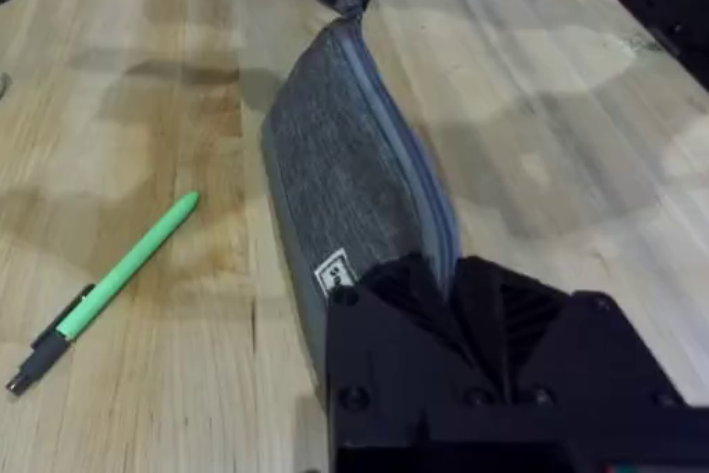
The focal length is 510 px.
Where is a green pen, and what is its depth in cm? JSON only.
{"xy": [50, 345], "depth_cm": 25.4}
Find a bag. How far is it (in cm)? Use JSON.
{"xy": [326, 141], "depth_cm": 22.8}
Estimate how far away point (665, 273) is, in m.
0.302
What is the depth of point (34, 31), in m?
0.444
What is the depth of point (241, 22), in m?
0.461
